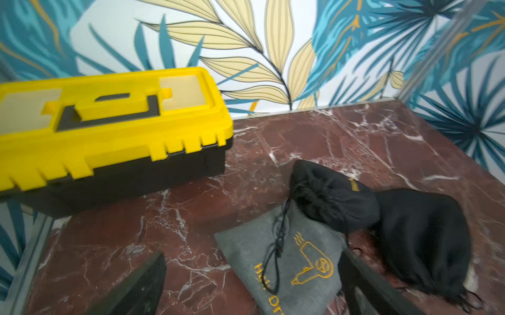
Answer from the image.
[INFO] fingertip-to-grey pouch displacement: 3.2 inches right, 6.7 inches down, 3.5 inches forward.
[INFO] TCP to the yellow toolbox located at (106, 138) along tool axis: 6.7 inches.
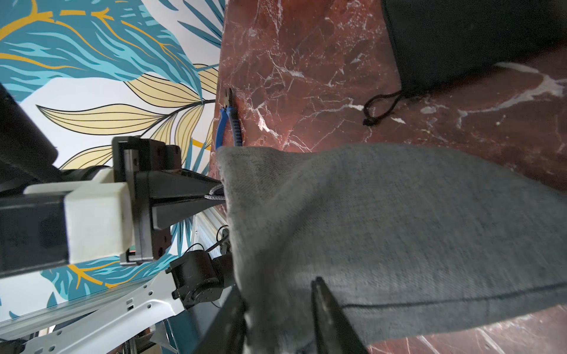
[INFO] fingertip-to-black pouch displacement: 6.0 inches right, 4.4 inches up, 5.9 inches forward.
